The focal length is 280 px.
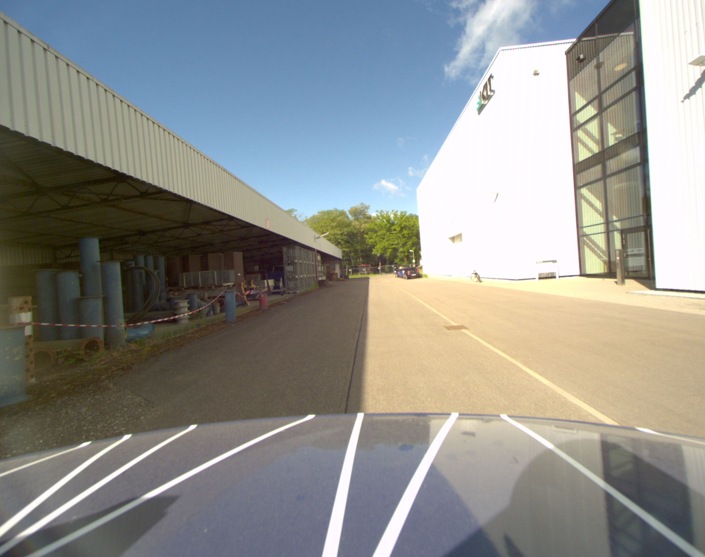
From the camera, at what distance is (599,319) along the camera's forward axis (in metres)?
6.88

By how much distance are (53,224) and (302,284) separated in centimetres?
1403

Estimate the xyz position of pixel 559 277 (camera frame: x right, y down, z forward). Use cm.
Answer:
(1235, -8, 1621)

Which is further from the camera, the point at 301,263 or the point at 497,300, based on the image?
the point at 301,263

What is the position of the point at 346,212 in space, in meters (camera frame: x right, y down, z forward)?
(-1.24, -15.25, 63.93)

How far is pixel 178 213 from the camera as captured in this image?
1494cm

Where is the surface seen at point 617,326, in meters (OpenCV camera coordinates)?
(5.99, 1.07, 6.12)

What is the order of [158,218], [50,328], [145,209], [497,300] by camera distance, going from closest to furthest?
[50,328]
[497,300]
[145,209]
[158,218]

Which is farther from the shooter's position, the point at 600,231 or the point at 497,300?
the point at 600,231

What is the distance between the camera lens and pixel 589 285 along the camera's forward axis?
13.4 meters

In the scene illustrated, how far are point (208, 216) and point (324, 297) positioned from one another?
8.24 m

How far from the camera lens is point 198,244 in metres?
24.9

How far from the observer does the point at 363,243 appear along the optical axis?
69.9 m

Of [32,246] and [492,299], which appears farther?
[32,246]

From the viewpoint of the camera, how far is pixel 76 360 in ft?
17.2

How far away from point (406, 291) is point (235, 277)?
36.5 feet

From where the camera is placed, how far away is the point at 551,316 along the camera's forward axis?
25.5ft

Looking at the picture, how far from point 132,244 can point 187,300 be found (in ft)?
38.8

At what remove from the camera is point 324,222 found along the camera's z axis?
63019 millimetres

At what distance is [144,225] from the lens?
16.2 metres

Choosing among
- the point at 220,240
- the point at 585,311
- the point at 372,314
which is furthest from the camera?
the point at 220,240

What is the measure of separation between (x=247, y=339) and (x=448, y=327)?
551 centimetres

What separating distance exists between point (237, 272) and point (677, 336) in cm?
1469
